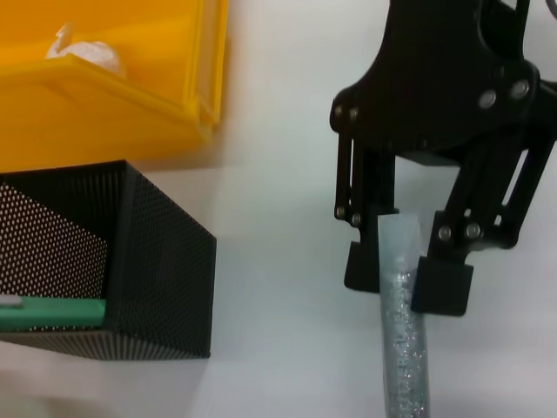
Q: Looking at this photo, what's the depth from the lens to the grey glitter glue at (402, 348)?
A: roughly 19.0 cm
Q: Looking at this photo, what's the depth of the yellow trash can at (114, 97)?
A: roughly 26.1 cm
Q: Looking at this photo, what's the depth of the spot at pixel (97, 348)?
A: roughly 24.9 cm
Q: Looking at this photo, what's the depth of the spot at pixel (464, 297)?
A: roughly 18.1 cm
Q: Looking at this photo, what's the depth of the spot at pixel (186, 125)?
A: roughly 28.9 cm
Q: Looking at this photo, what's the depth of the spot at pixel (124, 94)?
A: roughly 26.0 cm
